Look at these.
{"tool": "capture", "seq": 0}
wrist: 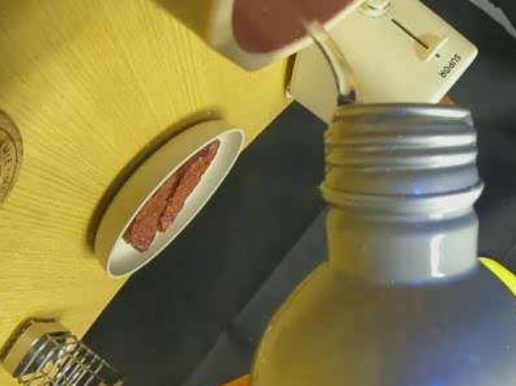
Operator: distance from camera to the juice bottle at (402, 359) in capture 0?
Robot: roughly 6 cm
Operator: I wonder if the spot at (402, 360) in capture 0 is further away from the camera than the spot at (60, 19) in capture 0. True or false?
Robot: false
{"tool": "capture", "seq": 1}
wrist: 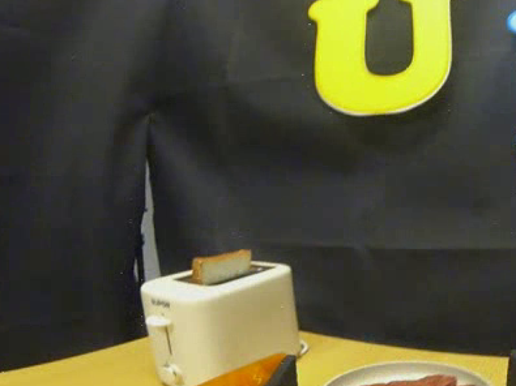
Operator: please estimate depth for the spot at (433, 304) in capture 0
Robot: roughly 7 cm
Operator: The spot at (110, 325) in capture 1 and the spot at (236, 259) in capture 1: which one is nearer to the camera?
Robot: the spot at (236, 259) in capture 1
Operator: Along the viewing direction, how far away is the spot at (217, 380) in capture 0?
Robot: roughly 62 cm
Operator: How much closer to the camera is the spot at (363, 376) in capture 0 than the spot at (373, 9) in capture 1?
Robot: 64 cm
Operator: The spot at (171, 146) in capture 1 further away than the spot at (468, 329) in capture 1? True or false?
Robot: true
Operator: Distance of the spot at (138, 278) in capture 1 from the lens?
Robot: roughly 102 cm
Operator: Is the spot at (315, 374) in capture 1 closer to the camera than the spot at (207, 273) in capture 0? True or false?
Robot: true
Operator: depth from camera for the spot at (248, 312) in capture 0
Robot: roughly 64 cm
